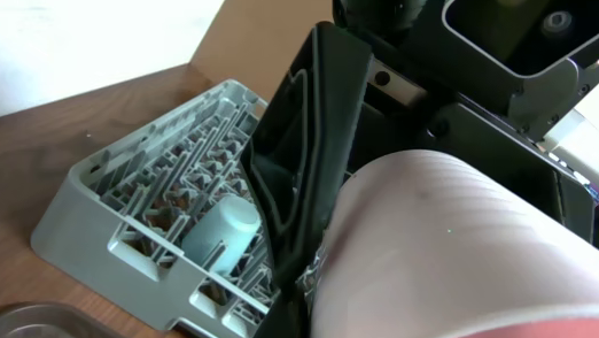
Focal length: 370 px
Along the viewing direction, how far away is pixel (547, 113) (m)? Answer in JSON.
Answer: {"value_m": 0.198}
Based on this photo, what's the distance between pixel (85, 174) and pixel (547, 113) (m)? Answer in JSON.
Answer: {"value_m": 0.393}
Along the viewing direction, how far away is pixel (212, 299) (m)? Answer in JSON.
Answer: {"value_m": 0.390}
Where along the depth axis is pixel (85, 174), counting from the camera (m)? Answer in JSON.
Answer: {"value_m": 0.376}
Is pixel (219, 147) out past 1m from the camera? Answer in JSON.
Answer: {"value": false}
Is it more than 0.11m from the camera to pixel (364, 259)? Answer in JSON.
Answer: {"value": false}
